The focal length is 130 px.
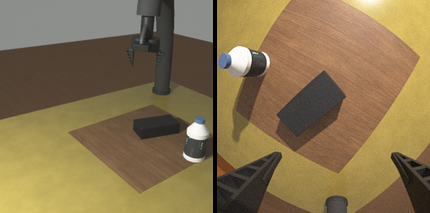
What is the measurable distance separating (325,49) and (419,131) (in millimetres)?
373

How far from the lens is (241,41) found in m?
0.308

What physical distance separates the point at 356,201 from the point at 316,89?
46.5 cm

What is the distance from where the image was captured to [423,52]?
264mm

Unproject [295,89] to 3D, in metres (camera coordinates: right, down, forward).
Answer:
(-0.072, -0.044, 0.326)

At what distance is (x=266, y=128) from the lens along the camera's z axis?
36.2cm

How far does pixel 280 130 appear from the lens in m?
0.358

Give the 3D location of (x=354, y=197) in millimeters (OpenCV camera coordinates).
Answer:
(114, 356, 403)

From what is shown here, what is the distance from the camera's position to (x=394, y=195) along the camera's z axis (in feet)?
4.310

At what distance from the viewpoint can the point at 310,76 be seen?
0.315 m

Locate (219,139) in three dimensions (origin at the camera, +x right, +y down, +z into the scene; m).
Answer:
(-0.438, 0.133, 0.405)

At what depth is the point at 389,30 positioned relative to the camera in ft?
0.866

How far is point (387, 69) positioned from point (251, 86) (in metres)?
0.382

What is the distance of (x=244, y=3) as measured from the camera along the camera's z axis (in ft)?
0.906

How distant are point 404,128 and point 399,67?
0.586ft

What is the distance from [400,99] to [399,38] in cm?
16.8

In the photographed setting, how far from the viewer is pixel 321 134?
34.8 centimetres

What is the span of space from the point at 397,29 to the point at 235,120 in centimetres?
57.2
